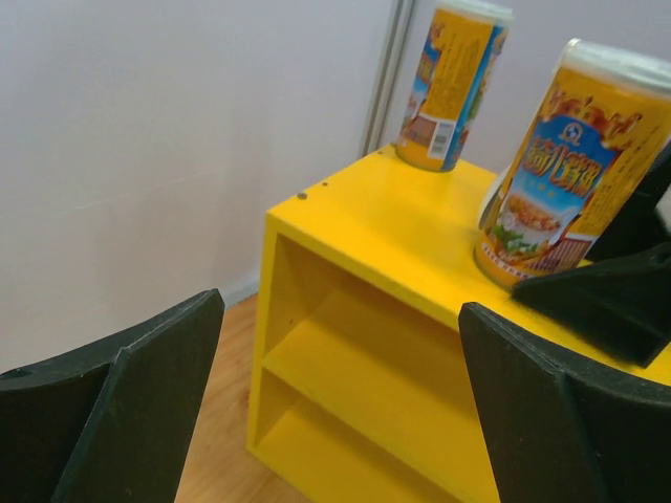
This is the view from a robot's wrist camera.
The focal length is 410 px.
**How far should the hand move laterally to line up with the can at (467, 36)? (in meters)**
0.096 m right

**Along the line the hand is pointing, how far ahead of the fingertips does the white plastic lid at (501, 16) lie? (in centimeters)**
27.8 cm

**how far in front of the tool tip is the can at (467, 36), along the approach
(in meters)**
0.269 m

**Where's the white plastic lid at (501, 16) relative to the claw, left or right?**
Right

